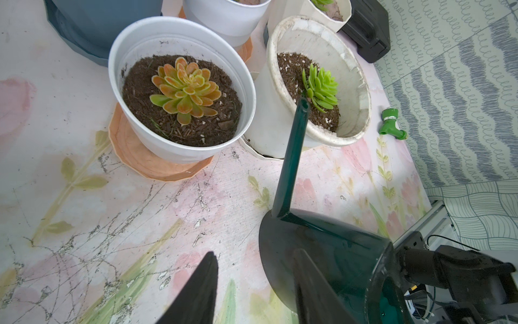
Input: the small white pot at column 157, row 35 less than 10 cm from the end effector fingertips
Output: no
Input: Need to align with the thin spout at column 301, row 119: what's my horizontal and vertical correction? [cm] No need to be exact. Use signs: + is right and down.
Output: [+4, -4]
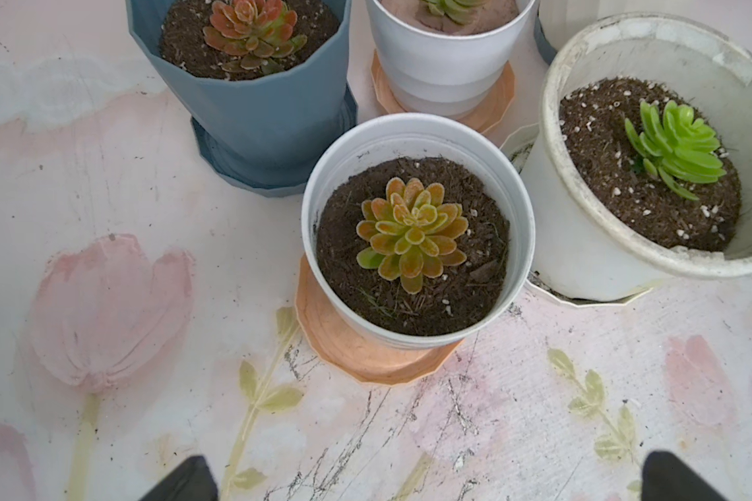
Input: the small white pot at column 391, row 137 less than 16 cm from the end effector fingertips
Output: no
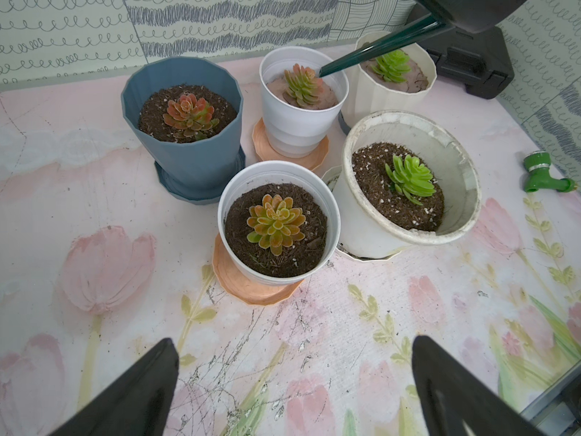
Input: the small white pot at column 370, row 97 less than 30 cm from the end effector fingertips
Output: no
